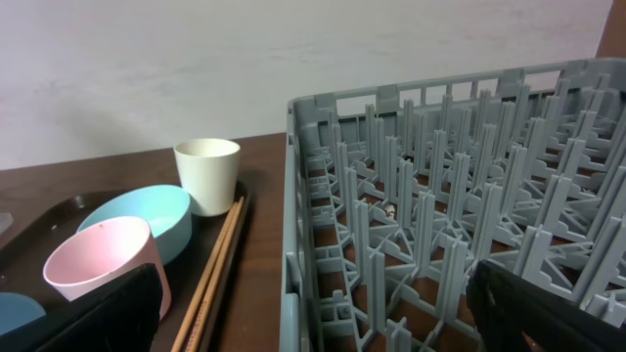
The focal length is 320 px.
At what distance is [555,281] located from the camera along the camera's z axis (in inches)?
10.13

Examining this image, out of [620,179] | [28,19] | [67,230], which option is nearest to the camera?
[620,179]

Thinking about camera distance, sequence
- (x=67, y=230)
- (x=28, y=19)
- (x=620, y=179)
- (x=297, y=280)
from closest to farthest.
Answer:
(x=297, y=280) → (x=620, y=179) → (x=67, y=230) → (x=28, y=19)

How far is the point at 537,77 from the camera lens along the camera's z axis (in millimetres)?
510

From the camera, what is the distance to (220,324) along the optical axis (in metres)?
0.27

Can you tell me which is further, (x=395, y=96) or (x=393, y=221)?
(x=395, y=96)

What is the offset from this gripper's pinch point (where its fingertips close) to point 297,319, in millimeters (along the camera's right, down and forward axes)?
(-6, 37, 63)

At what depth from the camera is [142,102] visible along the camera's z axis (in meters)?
0.57

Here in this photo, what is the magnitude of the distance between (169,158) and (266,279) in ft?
1.20

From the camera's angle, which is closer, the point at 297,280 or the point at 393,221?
the point at 297,280

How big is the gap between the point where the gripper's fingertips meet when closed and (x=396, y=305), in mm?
198

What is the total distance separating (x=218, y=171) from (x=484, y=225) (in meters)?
0.28

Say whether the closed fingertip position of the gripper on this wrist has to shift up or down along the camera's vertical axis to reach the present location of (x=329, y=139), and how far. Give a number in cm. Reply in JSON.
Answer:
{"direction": "up", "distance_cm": 9.0}

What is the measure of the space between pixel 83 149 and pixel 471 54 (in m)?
0.75

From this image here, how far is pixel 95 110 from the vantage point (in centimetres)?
58.2

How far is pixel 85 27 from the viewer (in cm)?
51.1

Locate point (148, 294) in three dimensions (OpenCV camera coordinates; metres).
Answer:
(-0.045, 0.033, 0.087)

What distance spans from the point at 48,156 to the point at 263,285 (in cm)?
59.5

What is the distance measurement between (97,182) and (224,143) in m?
0.28

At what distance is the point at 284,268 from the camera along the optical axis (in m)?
0.18

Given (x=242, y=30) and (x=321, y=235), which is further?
(x=242, y=30)

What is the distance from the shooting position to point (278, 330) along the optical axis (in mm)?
259

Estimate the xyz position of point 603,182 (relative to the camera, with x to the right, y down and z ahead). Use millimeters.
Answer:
(314, 8, 335)

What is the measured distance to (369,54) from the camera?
0.54 metres

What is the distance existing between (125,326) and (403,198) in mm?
286

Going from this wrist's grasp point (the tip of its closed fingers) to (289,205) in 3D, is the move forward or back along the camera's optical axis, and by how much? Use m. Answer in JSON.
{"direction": "forward", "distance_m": 0.142}

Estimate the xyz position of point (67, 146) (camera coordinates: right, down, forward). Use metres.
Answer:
(-0.474, -0.056, 0.616)
